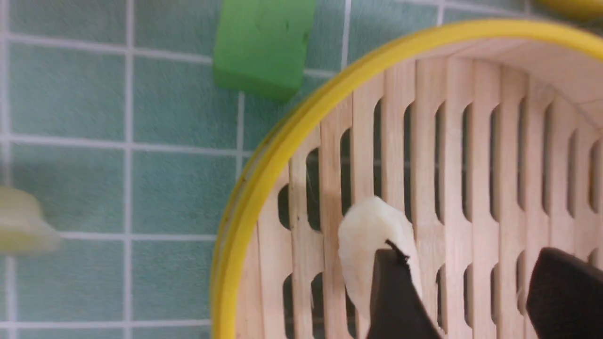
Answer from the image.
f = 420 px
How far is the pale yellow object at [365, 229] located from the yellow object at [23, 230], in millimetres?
144 millimetres
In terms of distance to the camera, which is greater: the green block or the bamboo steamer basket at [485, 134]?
The bamboo steamer basket
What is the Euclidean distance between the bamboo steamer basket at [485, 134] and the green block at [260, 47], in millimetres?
109 millimetres
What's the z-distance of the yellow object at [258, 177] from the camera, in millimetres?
140 millimetres
